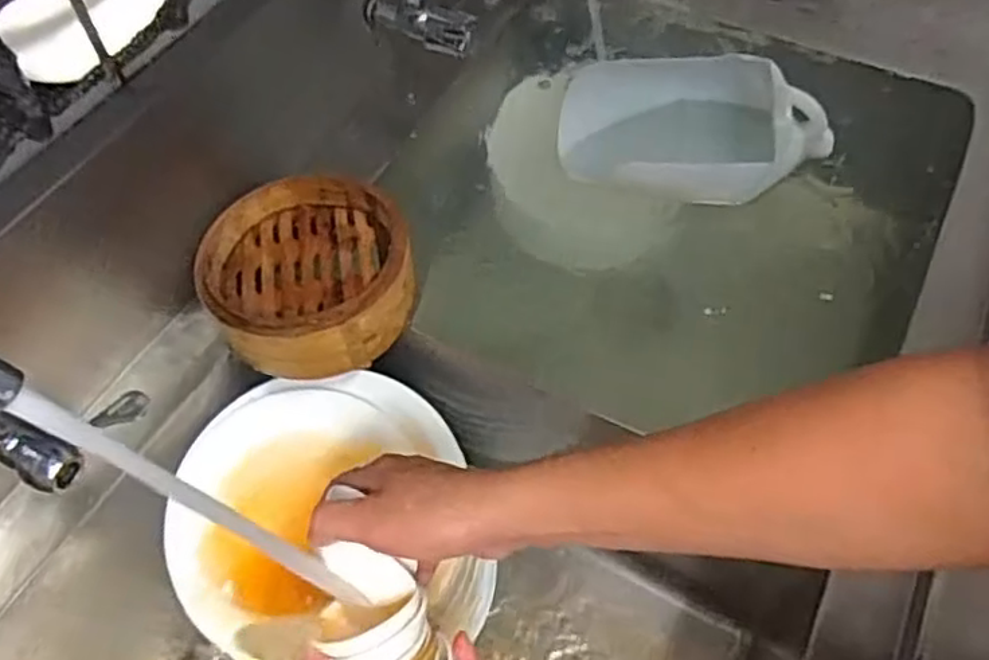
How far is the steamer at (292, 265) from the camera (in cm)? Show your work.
Opposite edges: (193, 279), (417, 280)
Actual size ≈ 18.4 cm
Apparent size = √((417 − 193)² + (280 − 279)²) = 224 px
Focal length ≈ 810 px
Distance from the camera = focal length × actual size ÷ apparent size = 810 × 18.4 ÷ 224 = 66.5 cm
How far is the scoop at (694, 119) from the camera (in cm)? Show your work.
Opposite edges: (556, 128), (832, 130)
Actual size ≈ 25.3 cm
Apparent size = √((832 − 556)² + (130 − 128)²) = 276 px
Distance from the camera = focal length × actual size ÷ apparent size = 810 × 25.3 ÷ 276 = 74.2 cm
